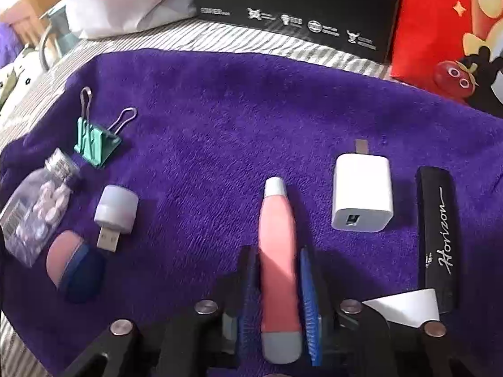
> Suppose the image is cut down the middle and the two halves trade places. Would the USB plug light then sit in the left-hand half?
No.
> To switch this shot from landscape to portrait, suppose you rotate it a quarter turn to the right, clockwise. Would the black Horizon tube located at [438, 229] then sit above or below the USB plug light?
Below.
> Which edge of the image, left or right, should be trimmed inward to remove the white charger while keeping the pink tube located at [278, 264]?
Right.
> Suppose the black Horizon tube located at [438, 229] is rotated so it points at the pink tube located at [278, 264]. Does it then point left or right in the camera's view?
Left.
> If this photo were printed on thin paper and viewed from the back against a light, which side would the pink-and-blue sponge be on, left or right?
Right.
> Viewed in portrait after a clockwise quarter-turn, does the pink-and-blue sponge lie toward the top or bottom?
Top.
